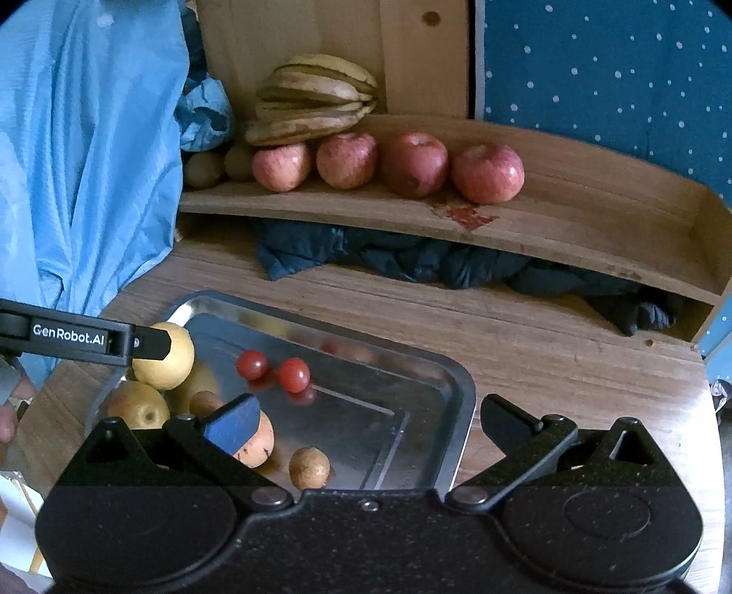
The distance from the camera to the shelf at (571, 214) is 28.8 cm.
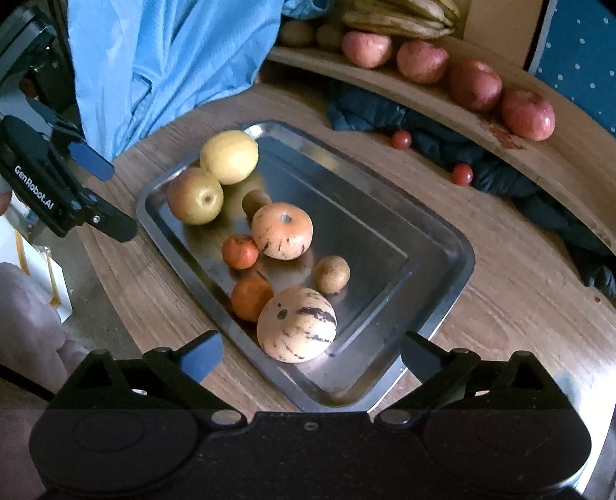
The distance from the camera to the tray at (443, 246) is 24.8 cm.
